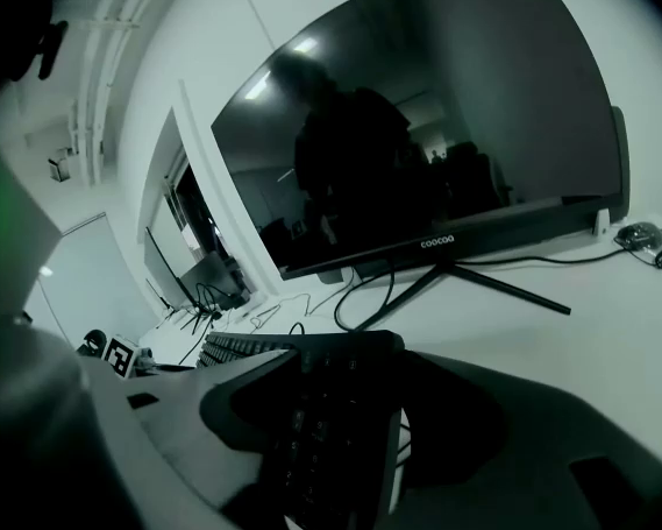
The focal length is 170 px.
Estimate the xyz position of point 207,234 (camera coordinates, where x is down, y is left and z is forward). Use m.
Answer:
(-0.255, 1.047, 1.348)

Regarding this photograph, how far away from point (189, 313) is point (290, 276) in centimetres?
125.7

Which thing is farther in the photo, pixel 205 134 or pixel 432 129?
pixel 205 134

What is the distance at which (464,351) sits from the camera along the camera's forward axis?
0.163 metres

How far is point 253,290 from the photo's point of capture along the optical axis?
0.799 m

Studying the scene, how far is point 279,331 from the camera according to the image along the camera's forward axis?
1.330ft

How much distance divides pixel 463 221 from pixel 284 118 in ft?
0.952

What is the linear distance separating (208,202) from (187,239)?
978 millimetres

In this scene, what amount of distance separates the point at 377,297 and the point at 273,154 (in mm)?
323

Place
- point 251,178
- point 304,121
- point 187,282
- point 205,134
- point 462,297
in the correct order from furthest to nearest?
1. point 187,282
2. point 205,134
3. point 251,178
4. point 462,297
5. point 304,121

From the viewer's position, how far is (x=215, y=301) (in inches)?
32.97

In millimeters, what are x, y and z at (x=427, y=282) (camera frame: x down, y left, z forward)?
(31, -169, 282)

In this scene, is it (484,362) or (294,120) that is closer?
(484,362)

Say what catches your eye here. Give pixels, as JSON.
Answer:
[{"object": "keyboard", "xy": [313, 439]}]

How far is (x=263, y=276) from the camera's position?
2.486 feet

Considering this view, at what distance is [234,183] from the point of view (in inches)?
12.53

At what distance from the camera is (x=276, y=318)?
1.558 ft

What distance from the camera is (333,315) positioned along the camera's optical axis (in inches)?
14.56
